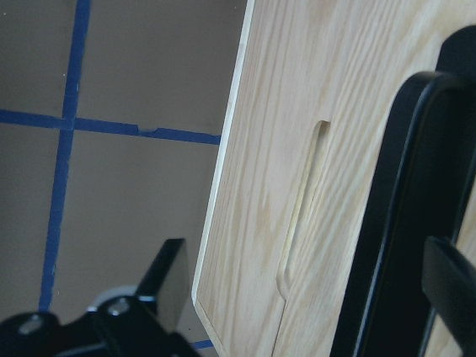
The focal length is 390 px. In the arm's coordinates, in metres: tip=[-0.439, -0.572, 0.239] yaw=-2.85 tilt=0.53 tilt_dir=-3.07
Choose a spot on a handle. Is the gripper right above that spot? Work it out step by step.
Handle: pixel (439, 120)
Going straight down, the gripper lands at: (166, 129)
Gap right in the picture ≈ 0.045 m
Gap up in the picture ≈ 0.051 m
Picture right, in the arm's axes = (cos(yaw), sin(yaw)) = (cos(-2.85), sin(-2.85)) = (-0.958, -0.287)
Picture up, in the arm's axes = (-sin(yaw), cos(yaw)) = (0.287, -0.958)
Move = gap right * picture right + gap up * picture up = 0.045 * (-0.958, -0.287) + 0.051 * (0.287, -0.958) = (-0.028, -0.062) m
Goal = tip + move = (-0.439, -0.572) + (-0.028, -0.062) = (-0.467, -0.634) m
Distance to move = sqrt((-0.028)^2 + (-0.062)^2) = 0.068 m
Lined up (within 0.02 m)? 0.068 >= 0.02, so no
